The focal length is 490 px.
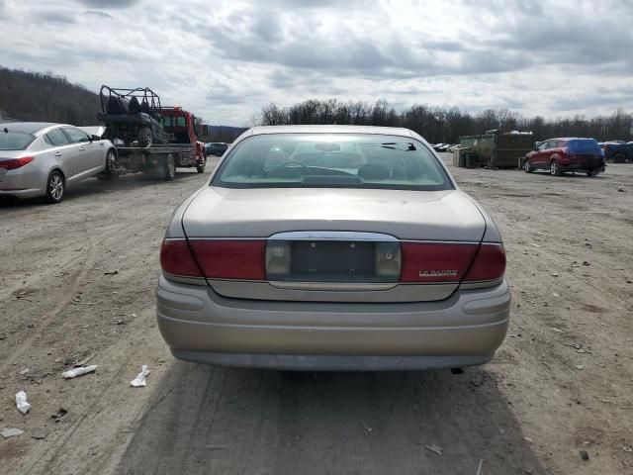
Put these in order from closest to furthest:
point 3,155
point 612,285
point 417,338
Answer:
point 417,338 → point 612,285 → point 3,155

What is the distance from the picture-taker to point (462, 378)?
3.24m

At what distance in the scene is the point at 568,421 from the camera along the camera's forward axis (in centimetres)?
275

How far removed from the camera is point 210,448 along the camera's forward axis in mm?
2465

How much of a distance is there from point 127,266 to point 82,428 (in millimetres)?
3298

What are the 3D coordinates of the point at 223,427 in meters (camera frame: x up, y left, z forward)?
(-1.02, 0.50, 2.65)

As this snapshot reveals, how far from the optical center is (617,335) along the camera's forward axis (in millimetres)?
3922

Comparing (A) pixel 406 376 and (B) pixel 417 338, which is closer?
(B) pixel 417 338

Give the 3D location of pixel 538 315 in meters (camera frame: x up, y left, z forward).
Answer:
(-0.69, -1.96, 4.35)

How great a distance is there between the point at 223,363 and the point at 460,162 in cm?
3116

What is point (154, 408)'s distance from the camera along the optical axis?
2836mm

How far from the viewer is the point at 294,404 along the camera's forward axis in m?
2.89

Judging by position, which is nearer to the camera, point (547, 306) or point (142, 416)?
point (142, 416)

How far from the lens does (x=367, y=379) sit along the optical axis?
126 inches

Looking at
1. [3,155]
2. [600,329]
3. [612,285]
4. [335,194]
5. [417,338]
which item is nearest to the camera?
[417,338]

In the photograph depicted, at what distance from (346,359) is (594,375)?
193cm

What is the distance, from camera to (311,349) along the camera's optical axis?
94.9 inches

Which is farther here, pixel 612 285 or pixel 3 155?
pixel 3 155

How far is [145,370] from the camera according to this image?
328 centimetres

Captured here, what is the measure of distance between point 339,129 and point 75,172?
9413 mm

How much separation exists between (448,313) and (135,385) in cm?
198

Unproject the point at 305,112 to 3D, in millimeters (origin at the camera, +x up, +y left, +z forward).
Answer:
(16098, 1463, 63406)

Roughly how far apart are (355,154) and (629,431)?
7.66 ft
